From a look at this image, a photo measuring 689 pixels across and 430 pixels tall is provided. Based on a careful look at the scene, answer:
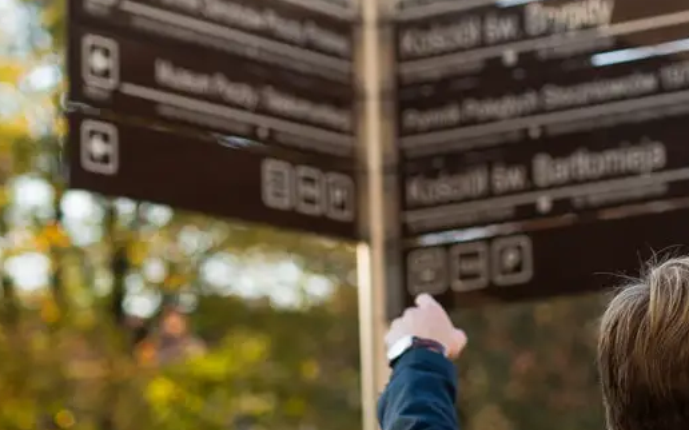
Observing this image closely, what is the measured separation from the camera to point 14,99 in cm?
1971

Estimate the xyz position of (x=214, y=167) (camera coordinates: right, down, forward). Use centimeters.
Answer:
(-42, -15, 598)

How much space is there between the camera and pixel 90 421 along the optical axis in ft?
61.9

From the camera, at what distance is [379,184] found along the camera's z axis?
21.6 ft

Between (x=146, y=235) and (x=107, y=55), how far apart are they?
47.2 feet

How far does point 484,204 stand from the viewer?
6353 mm

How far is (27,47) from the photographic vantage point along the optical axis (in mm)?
19994

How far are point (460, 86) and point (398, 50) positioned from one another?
0.31 meters

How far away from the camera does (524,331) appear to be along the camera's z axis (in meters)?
22.0

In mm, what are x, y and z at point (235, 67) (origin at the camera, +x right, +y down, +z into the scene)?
(-363, -493, 6121)

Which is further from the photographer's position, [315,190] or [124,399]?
[124,399]

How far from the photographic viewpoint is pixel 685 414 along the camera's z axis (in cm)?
213

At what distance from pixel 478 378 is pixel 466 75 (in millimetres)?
15369

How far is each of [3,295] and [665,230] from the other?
1474 centimetres

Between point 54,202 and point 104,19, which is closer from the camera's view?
point 104,19

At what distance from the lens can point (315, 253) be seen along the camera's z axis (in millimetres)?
20282

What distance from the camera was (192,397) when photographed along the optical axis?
19604 mm

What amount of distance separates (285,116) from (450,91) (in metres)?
0.65

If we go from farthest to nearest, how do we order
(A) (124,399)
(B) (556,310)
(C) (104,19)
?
(B) (556,310) > (A) (124,399) > (C) (104,19)

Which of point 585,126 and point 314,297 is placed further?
point 314,297

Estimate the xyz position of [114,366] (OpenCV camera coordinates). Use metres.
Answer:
(-2.27, 1.50, 18.16)

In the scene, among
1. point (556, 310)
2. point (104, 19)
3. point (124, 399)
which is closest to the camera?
point (104, 19)

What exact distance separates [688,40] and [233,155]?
61.5 inches
